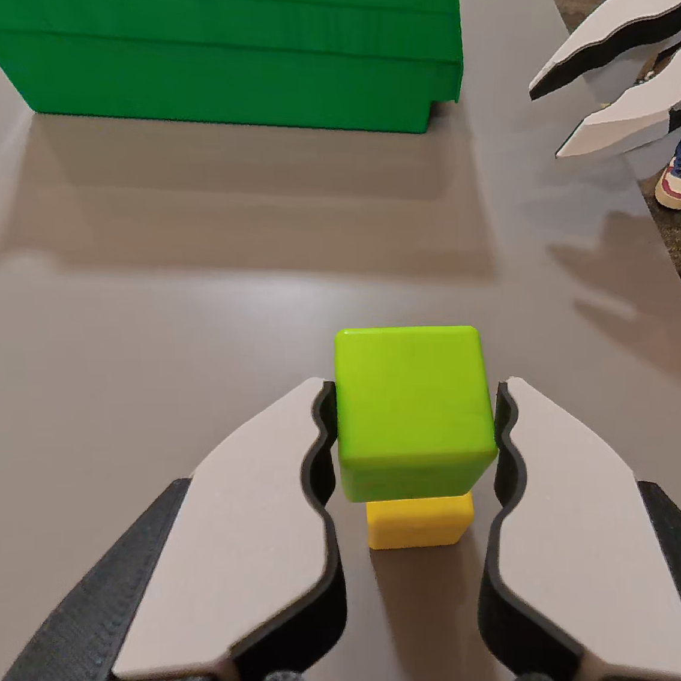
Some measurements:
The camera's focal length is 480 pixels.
depth reading for point (228, 298) - 11.6 inches
distance point (54, 206) to point (449, 440) - 12.2 inches
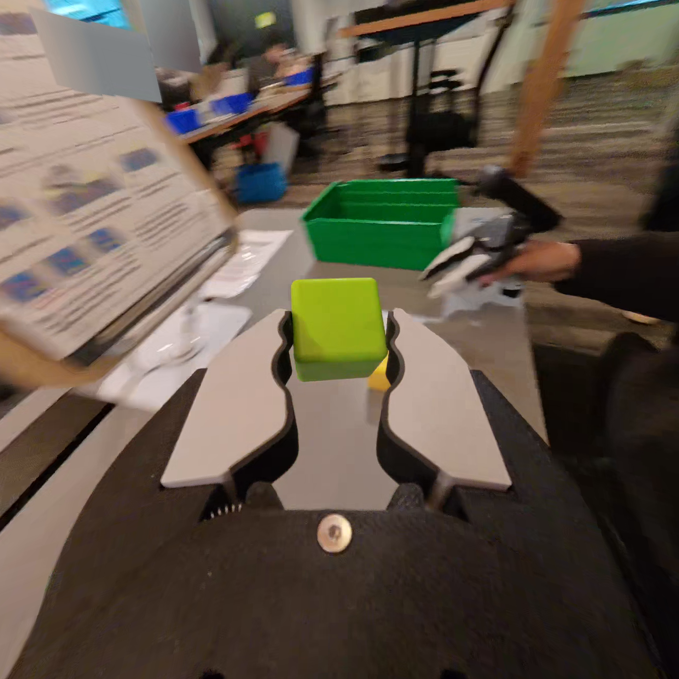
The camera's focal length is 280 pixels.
depth reading for point (482, 192) - 13.9 inches
distance point (395, 318) to point (248, 224) - 33.3 inches
